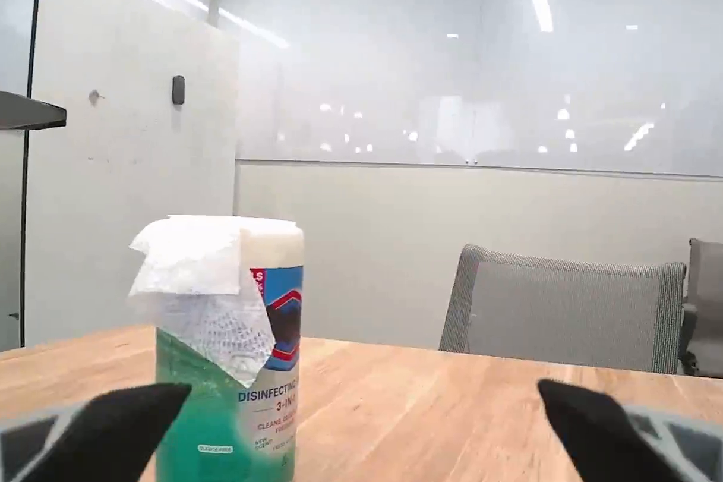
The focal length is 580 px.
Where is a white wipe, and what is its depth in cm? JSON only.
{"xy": [196, 287], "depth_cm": 36.2}
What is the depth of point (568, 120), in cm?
256.2
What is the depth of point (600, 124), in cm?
251.1
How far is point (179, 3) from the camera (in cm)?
294.1
